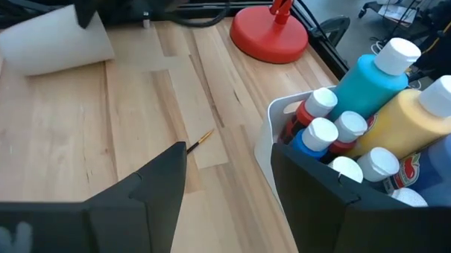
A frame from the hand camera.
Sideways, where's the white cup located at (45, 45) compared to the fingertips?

left 22.2 cm

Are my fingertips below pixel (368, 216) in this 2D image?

no

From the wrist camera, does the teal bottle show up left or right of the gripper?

right

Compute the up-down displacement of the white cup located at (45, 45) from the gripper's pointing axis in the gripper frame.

up 3.9 cm

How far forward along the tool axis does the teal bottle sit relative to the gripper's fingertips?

~12.6 cm

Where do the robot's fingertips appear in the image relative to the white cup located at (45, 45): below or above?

below

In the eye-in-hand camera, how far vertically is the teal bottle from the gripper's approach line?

up 1.1 cm

